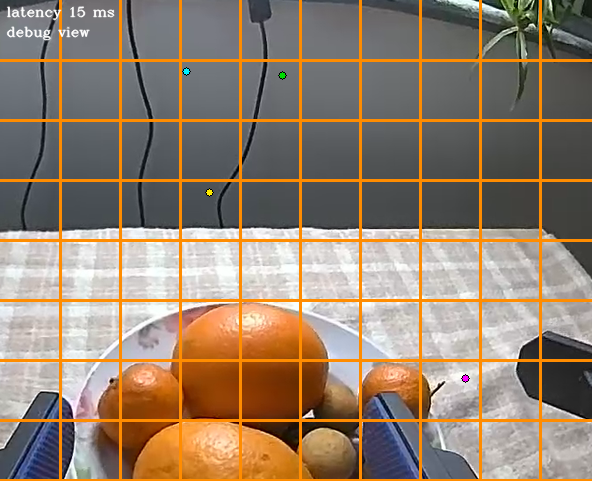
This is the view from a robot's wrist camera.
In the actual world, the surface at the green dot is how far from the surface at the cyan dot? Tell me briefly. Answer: Somewhere around 3.6 inches.
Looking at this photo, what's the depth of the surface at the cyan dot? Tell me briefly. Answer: Depth: 18.5 inches.
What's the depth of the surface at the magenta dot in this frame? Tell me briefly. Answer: 13.2 inches from the camera.
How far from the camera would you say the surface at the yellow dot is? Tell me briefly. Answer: Close to 21.5 inches.
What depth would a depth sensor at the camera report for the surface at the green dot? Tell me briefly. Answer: 19.6 inches, roughly.
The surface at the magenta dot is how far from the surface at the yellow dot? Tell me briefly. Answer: 12.7 inches or so.
